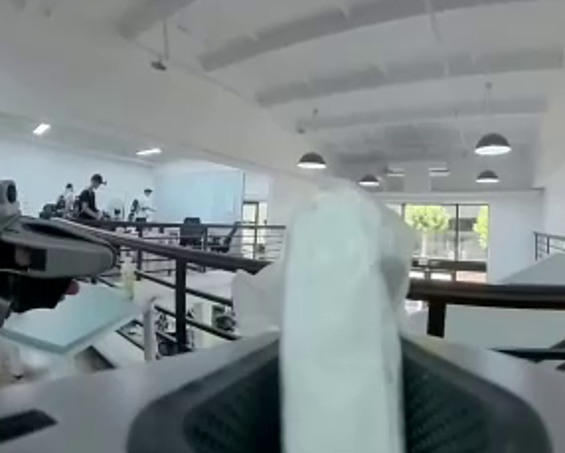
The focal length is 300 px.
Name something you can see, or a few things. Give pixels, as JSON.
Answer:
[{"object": "tissue", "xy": [346, 357]}]

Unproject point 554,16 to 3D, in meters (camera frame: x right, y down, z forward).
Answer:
(3.065, -2.355, 1.980)

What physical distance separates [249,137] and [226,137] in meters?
0.47

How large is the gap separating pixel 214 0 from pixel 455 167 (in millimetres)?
5693

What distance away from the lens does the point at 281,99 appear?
5.12 meters

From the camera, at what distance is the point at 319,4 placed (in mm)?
2840

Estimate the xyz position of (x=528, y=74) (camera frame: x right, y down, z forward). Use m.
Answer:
(3.577, -2.168, 3.055)

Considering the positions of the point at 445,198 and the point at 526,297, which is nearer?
the point at 526,297

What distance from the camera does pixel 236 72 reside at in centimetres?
461.0

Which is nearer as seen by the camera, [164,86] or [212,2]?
[212,2]

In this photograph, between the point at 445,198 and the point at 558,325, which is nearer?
the point at 558,325

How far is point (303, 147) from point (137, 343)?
4.99 metres

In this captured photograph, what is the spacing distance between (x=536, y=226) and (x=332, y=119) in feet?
16.55

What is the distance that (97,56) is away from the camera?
12.730 feet

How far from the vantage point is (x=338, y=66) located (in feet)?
13.67

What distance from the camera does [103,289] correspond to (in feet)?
5.41

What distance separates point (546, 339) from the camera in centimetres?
138.3

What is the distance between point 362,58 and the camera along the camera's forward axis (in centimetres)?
384.4
